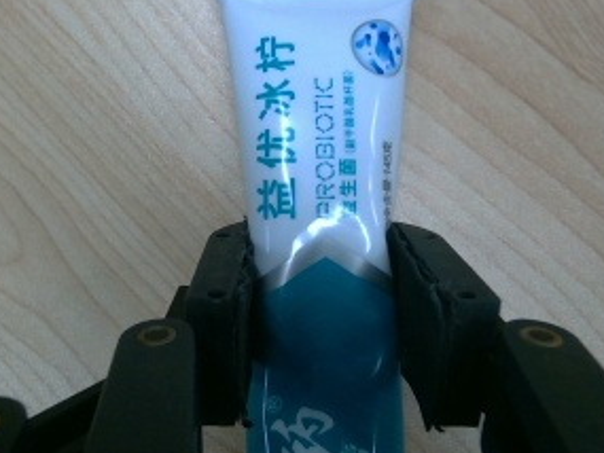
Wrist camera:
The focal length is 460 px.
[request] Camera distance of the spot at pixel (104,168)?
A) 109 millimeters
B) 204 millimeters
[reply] A
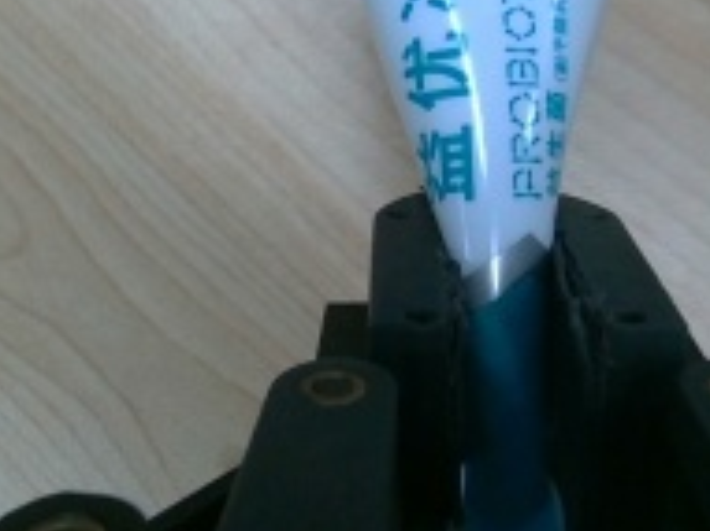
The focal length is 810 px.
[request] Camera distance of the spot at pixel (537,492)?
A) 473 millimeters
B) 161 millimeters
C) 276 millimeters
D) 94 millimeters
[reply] D
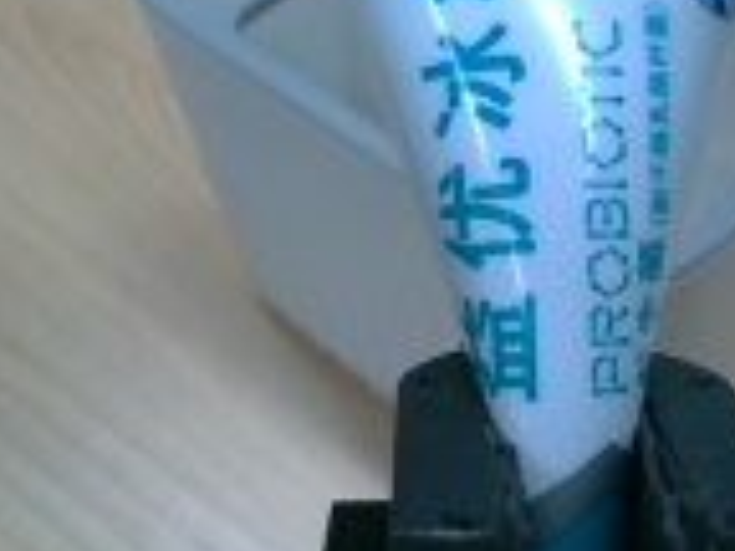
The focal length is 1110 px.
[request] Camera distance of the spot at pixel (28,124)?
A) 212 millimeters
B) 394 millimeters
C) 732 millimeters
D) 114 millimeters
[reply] B
